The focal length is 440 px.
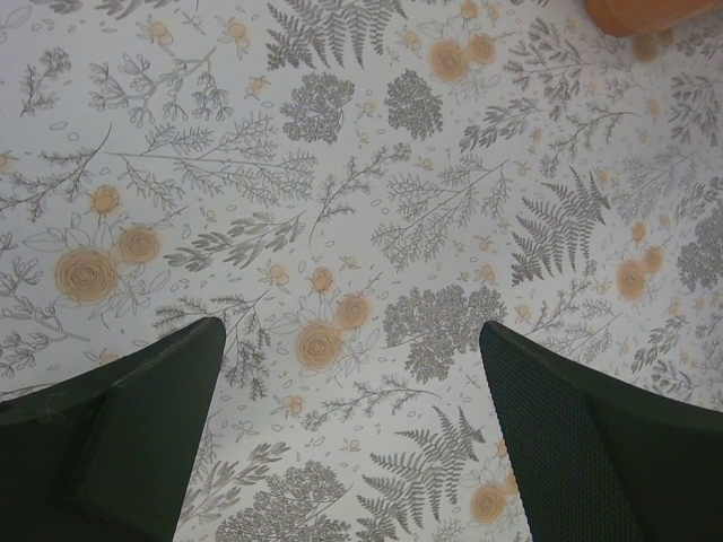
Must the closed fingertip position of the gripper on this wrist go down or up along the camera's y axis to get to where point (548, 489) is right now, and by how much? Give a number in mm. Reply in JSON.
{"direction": "down", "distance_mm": 30}

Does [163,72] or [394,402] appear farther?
[394,402]

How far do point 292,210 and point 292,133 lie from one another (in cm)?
6.3

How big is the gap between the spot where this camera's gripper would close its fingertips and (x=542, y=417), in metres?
0.068

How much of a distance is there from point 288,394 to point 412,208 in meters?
0.195

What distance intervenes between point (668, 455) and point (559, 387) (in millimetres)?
32

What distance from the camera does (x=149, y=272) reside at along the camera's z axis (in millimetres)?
328

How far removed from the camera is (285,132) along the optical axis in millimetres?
361

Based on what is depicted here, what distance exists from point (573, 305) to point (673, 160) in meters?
0.227

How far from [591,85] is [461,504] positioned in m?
0.453

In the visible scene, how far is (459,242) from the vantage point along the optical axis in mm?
417

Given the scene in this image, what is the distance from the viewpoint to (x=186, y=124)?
33.6 centimetres

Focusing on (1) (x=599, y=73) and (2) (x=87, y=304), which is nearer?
(2) (x=87, y=304)

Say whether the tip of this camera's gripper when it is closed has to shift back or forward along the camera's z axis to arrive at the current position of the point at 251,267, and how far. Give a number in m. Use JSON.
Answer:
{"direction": "forward", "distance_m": 0.204}

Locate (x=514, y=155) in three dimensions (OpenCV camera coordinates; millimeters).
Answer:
(161, -119, 438)

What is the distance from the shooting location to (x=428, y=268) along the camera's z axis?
40.6cm

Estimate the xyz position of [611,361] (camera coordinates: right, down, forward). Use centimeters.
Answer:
(28.6, 9.6, 48.5)

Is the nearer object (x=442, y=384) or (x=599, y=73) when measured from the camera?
(x=442, y=384)

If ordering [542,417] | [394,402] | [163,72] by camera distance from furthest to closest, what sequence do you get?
[394,402] > [163,72] > [542,417]

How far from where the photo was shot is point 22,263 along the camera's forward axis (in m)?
0.301

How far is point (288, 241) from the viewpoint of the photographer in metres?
0.363

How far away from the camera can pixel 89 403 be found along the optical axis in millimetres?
78

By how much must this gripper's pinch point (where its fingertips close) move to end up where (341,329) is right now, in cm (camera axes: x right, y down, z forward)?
(-0.8, 2.8, 22.9)

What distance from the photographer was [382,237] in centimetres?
39.1

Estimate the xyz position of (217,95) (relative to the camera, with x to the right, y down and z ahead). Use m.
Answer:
(-0.105, -0.140, 0.343)

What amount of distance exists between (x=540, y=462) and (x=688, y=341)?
560 mm

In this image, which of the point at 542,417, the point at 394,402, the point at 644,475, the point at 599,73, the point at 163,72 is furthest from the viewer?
the point at 599,73
